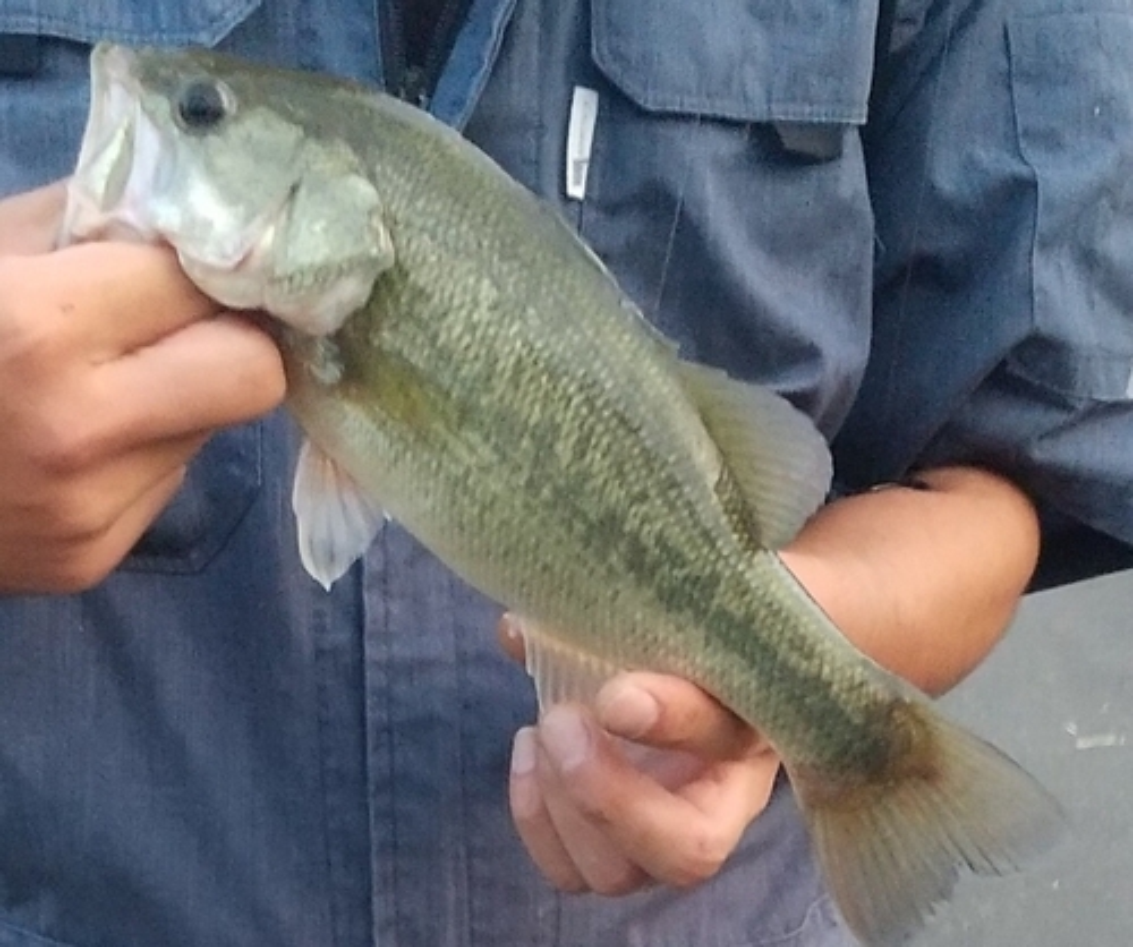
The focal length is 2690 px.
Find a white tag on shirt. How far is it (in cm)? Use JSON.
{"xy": [581, 141], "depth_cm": 84.6}
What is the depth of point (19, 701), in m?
0.838
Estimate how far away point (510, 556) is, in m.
0.740
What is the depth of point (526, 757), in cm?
77.8
